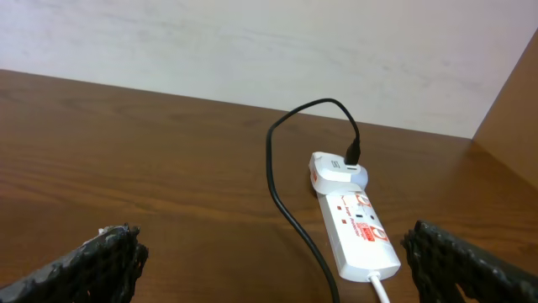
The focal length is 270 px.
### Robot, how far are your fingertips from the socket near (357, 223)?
24.5 cm

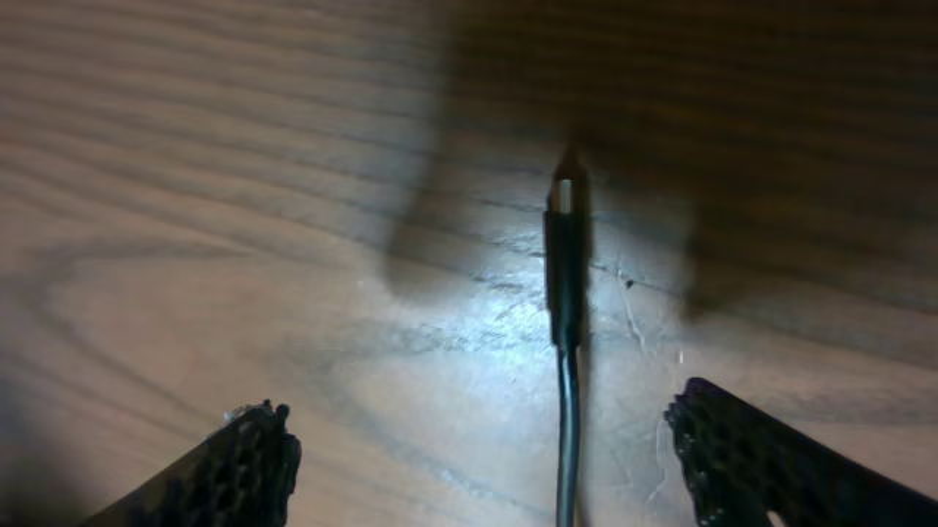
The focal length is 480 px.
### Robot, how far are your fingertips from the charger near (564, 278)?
3.9 cm

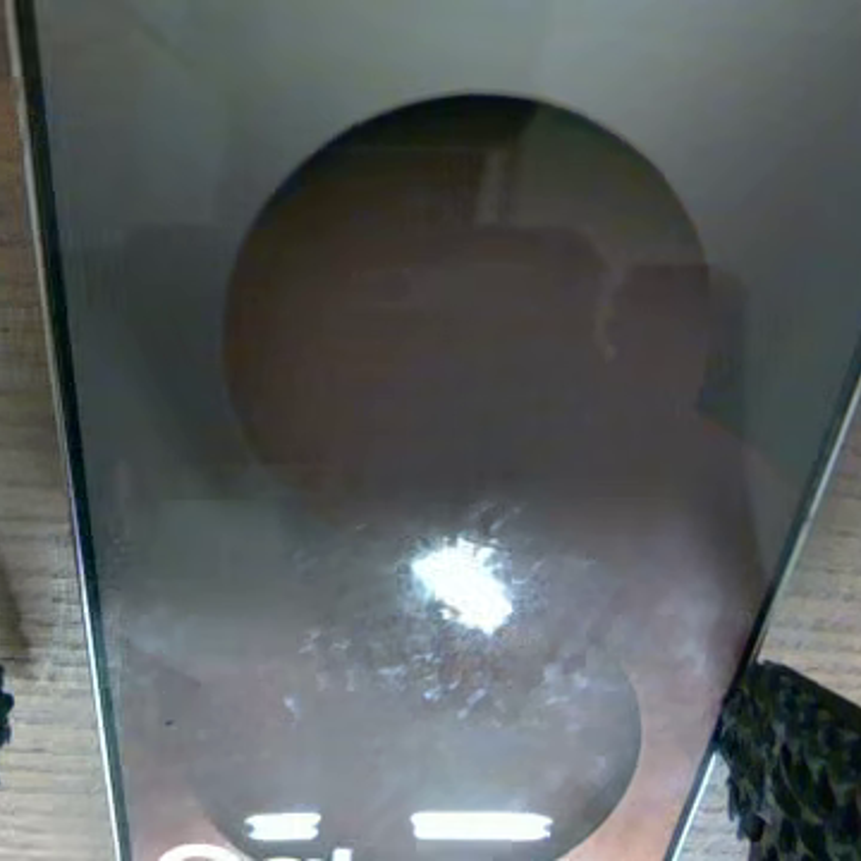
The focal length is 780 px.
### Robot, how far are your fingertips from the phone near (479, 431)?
3.7 cm

